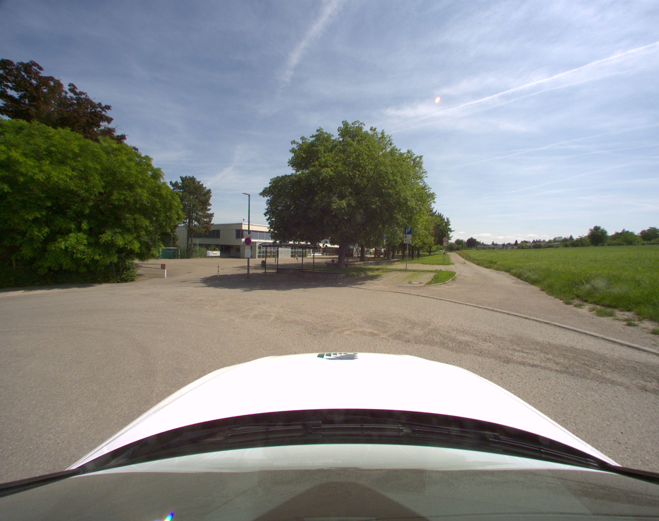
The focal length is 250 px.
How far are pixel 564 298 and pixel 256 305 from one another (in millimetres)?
10065

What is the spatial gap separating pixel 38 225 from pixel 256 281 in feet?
36.5

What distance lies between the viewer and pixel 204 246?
66.1 m

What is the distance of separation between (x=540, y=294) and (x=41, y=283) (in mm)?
25202

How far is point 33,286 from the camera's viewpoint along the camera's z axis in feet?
45.9

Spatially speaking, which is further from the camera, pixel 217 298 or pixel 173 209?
pixel 173 209

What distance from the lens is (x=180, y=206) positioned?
18.3 metres

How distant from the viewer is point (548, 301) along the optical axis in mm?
7939

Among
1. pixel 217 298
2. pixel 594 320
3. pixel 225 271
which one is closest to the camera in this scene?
pixel 594 320

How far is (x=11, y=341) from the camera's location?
16.7 feet

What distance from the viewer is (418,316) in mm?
6386

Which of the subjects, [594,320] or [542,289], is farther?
[542,289]

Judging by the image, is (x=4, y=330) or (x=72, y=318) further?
(x=72, y=318)

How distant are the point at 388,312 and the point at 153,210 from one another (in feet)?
58.7

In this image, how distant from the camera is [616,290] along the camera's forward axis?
22.3 ft

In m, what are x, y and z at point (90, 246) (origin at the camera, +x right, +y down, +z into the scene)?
(-14.50, -0.75, 14.67)

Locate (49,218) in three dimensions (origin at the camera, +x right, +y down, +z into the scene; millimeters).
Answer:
(-15083, -2105, 13054)

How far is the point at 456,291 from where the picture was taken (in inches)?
407

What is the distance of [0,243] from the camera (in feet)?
42.4

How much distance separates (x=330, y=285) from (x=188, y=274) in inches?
542

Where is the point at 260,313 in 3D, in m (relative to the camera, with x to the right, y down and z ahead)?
(-2.17, 1.58, 7.31)

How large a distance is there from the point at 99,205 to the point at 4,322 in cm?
1316

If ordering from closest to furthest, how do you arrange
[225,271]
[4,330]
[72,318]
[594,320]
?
[594,320] < [4,330] < [72,318] < [225,271]
